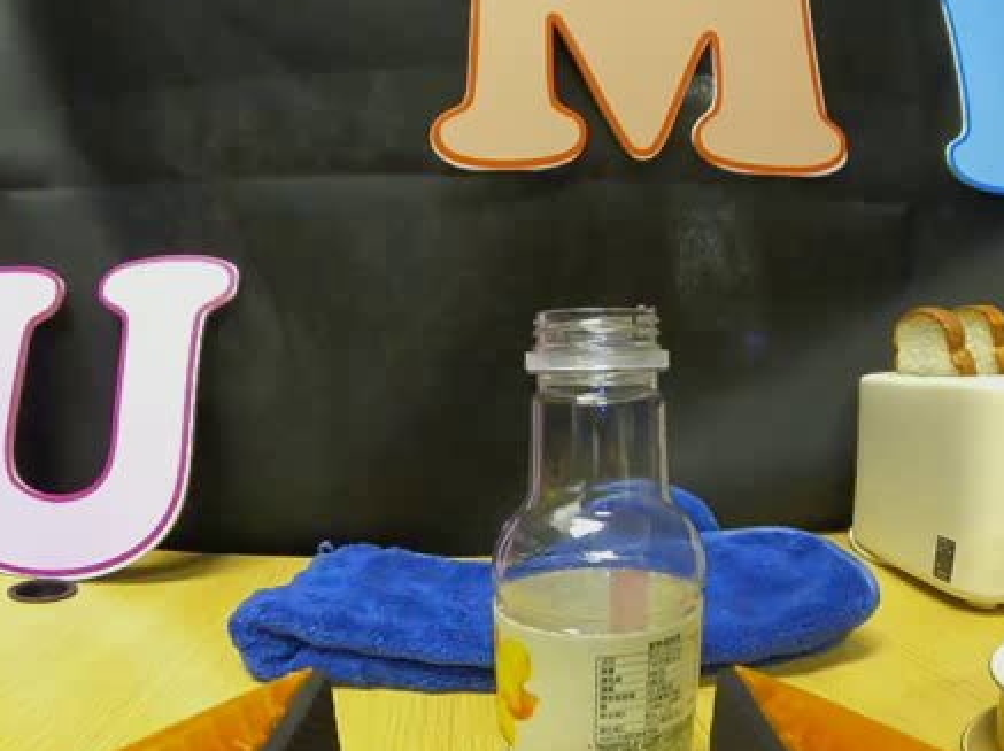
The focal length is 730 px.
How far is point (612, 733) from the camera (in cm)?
16.6
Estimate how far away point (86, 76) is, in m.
0.52
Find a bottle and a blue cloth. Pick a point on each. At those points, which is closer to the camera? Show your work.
Bottle: at (598, 563), depth ≈ 16.8 cm
Blue cloth: at (375, 616), depth ≈ 35.8 cm
Comparison: 16.8 < 35.8
Closer to the camera: bottle
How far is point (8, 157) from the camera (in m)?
0.51
